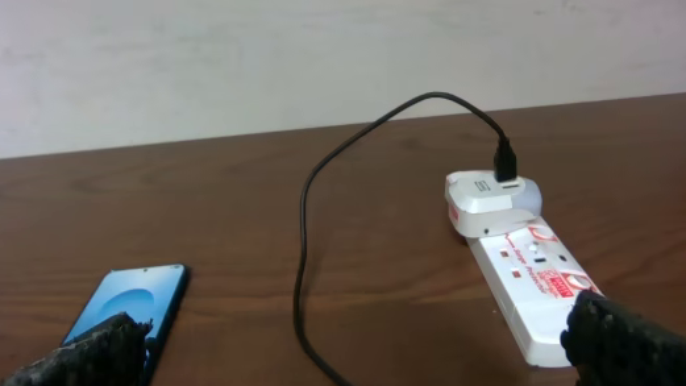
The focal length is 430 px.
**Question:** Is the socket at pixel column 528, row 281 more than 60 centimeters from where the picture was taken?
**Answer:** no

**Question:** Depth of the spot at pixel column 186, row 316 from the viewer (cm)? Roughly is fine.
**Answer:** 33 centimeters

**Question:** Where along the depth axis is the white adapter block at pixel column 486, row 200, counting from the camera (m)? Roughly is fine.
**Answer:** 0.33 meters

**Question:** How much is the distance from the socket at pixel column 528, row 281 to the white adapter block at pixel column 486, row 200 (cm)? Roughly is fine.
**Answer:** 7 centimeters

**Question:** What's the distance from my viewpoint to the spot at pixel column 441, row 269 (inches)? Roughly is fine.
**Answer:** 14 inches

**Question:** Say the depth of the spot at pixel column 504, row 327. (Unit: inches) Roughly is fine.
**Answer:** 12 inches

